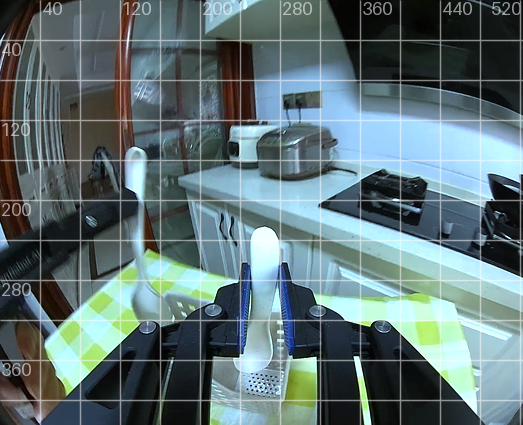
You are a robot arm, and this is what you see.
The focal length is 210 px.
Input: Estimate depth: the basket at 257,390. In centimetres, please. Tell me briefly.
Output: 22 cm, roughly.
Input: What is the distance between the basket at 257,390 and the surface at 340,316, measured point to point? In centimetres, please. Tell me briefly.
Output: The distance is about 25 cm.
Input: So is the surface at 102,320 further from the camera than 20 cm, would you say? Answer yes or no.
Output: Yes
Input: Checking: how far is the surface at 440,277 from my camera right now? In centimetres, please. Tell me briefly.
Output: 29 cm.
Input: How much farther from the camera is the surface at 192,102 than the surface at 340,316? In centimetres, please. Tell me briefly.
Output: My estimate is 106 cm.
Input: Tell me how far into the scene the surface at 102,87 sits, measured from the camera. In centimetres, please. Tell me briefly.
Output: I'd estimate 307 cm.
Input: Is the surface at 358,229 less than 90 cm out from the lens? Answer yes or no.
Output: Yes
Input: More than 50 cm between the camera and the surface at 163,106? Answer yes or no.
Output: Yes
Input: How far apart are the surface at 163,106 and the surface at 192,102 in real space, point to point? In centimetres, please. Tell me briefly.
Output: They're about 19 cm apart.
